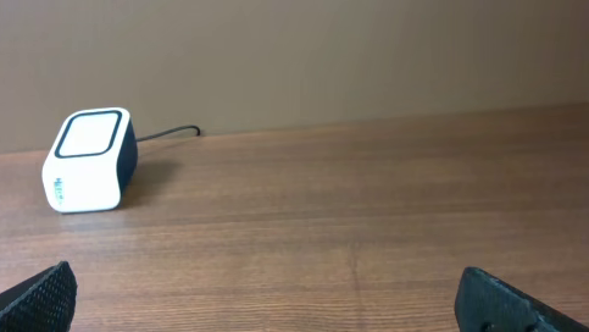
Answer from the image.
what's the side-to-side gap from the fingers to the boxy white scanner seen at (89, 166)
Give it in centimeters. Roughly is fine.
Left: 21 centimeters
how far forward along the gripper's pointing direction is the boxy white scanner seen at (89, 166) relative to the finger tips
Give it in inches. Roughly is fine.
Roughly 13 inches
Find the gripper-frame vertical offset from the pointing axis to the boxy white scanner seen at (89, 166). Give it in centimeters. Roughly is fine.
Down: 15 centimeters
